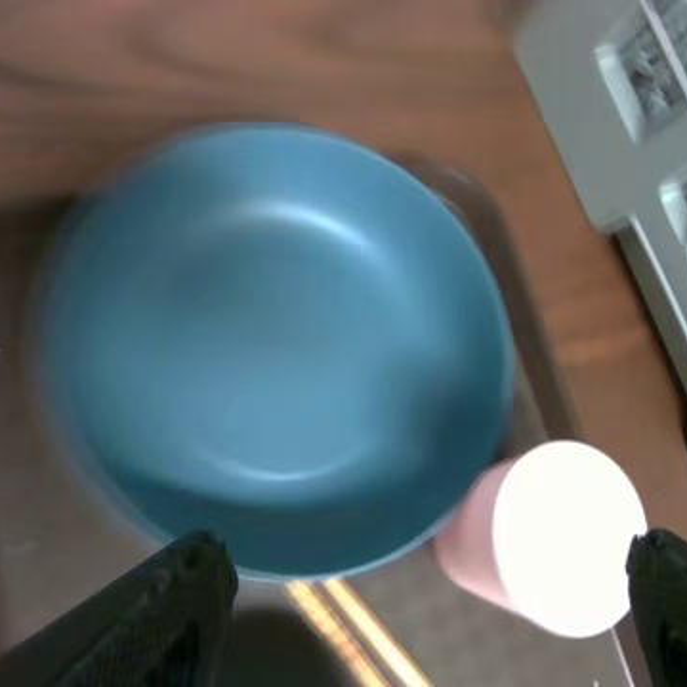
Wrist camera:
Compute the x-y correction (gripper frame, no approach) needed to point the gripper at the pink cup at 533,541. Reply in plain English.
The alignment correction needed for the pink cup at 533,541 in the gripper's frame is 4.3 cm to the right and 10.5 cm down.

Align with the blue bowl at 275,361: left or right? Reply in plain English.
Relative to my fingers, the blue bowl at 275,361 is on my left.

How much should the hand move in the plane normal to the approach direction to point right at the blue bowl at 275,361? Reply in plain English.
To center the blue bowl at 275,361 on the tool axis, the gripper moves 7.5 cm to the left and 7.1 cm down.

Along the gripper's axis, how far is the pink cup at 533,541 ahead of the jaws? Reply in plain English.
The approach depth from the fingertips to the pink cup at 533,541 is about 11.4 cm.

